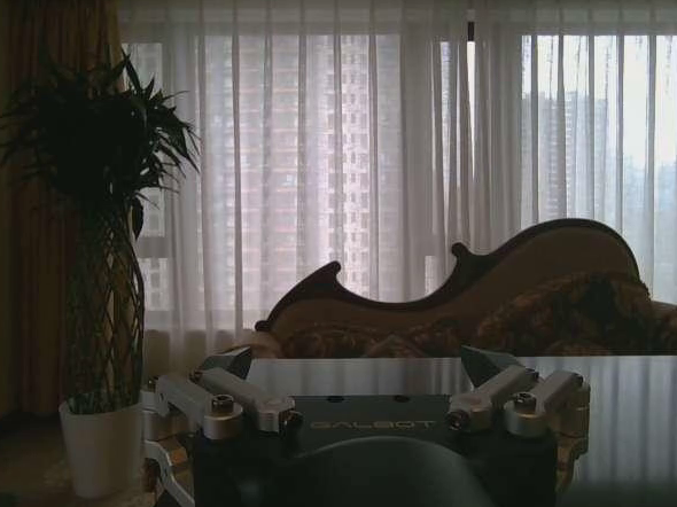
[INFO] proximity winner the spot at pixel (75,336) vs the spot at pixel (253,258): the spot at pixel (75,336)
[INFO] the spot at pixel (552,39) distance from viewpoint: 2.56 m
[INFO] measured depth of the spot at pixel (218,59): 2.48 m
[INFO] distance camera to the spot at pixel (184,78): 2.49 m
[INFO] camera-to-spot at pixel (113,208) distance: 1.78 m
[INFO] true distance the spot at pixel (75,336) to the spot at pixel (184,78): 1.48 m
